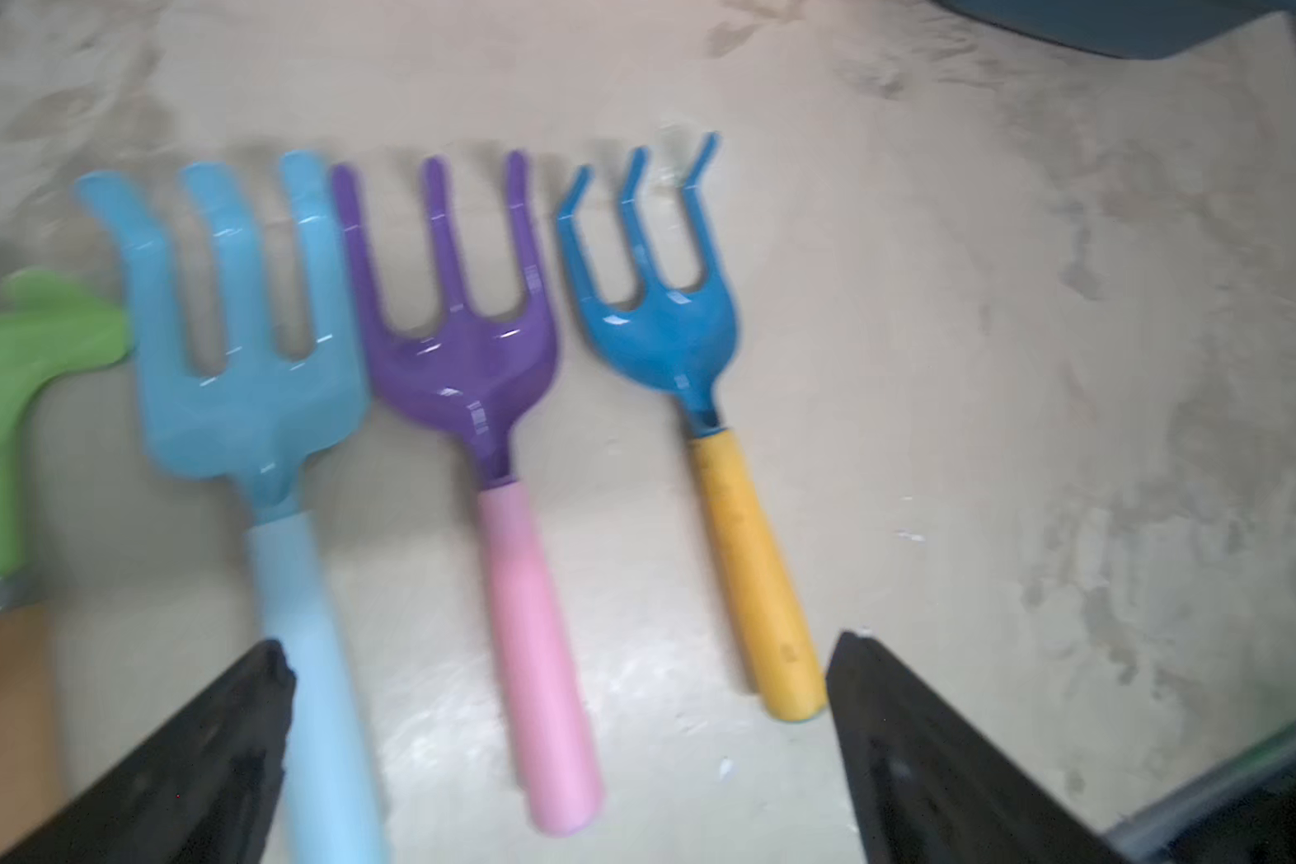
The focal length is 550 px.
In reality, the yellow handle at [763, 601] is 0.9 inches wide.
